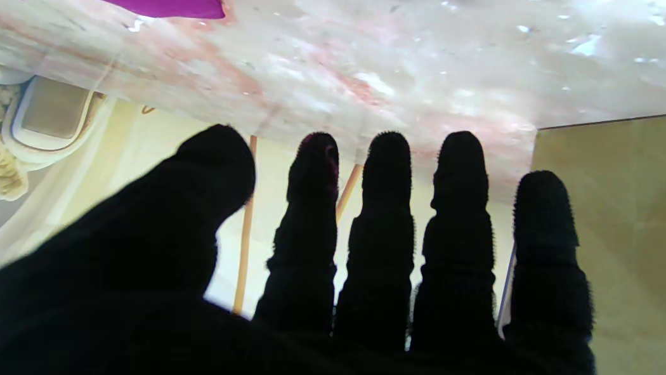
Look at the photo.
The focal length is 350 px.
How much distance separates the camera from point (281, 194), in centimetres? 52
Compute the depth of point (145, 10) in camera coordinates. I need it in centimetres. 19
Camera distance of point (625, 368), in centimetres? 14
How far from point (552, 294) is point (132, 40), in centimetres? 27
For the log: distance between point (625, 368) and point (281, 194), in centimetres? 44
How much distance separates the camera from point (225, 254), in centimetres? 53
